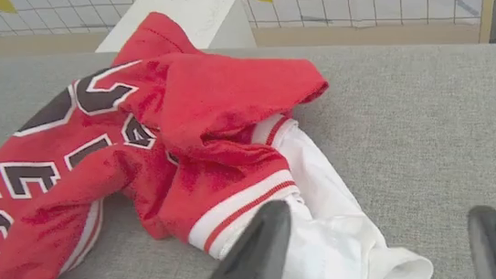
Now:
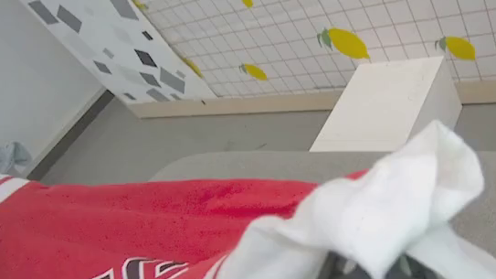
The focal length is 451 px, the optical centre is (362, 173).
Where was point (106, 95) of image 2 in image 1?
out of view
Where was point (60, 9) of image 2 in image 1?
out of view
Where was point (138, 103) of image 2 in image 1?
out of view
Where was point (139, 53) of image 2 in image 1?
out of view
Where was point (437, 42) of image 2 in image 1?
out of view
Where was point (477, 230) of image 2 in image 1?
hidden
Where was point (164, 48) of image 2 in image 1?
out of view
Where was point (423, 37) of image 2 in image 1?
out of view
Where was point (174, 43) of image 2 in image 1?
out of view
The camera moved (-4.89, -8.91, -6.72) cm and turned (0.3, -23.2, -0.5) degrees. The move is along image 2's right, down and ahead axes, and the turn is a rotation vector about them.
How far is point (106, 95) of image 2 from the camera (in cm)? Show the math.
Same point in image 1: out of view, so can't triangulate
Depth by eye: about 200.9 cm
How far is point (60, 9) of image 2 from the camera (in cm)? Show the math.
Same point in image 1: out of view, so can't triangulate
Depth by eye: about 133.1 cm
